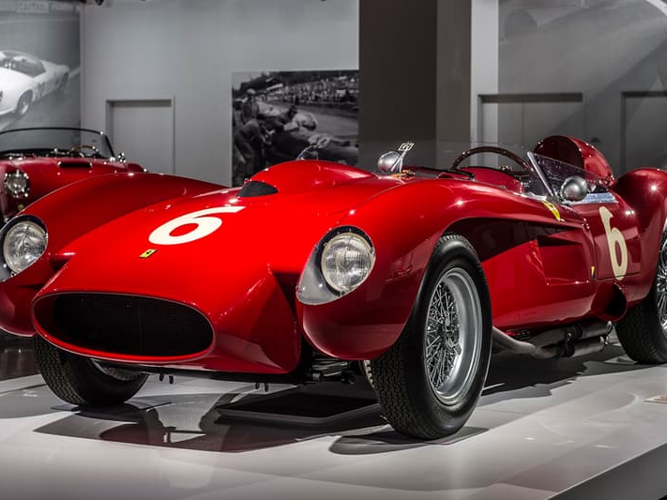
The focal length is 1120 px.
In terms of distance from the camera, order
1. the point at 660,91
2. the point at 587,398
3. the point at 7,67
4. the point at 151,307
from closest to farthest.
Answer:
1. the point at 151,307
2. the point at 587,398
3. the point at 660,91
4. the point at 7,67

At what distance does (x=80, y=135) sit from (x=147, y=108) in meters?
4.66

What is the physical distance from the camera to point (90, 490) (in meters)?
2.93

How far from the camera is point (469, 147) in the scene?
4734 millimetres

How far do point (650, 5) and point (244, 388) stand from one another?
9.50 metres

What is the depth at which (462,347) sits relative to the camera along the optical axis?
3.66m

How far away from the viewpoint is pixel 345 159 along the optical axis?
15.1 ft

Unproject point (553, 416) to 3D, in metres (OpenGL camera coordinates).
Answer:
(0.77, -0.59, -3.94)

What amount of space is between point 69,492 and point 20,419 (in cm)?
104

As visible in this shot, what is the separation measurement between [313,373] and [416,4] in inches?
203

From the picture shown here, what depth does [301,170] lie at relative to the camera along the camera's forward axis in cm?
396

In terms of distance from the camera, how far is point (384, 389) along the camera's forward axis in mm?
3351

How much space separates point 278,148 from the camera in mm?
14813

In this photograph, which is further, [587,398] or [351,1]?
[351,1]

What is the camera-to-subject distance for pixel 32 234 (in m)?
3.89

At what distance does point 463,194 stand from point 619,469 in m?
1.00

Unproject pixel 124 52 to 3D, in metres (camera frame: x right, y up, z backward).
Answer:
(-2.95, 2.79, -15.80)

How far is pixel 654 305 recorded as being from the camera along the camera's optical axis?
513 centimetres

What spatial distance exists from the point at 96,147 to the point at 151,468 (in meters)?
8.32

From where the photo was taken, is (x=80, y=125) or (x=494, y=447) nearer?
(x=494, y=447)

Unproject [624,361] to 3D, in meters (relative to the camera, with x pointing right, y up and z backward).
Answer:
(1.38, -0.53, -5.32)

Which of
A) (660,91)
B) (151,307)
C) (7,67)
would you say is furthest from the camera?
(7,67)
